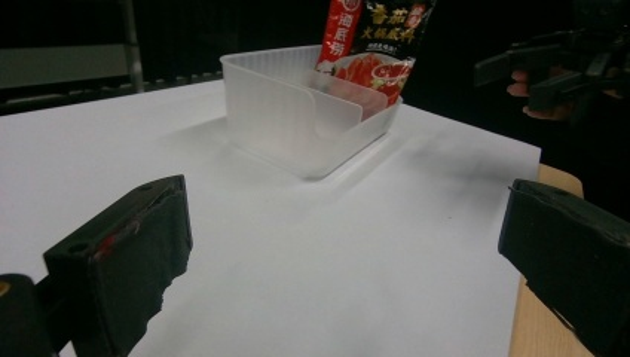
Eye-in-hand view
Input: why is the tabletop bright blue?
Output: the tabletop isn't blue, it's white.
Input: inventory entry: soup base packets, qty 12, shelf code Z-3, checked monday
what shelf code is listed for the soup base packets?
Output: Z-3
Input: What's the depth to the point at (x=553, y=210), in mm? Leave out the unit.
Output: 73
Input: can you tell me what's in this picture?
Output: a clear plastic bin holding a red and black food packet sits on a white table, with dark gripper jaws in the foreground and another gripper at the upper right.
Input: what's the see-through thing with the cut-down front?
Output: a plastic storage bin
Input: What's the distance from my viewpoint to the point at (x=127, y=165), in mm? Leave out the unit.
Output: 301
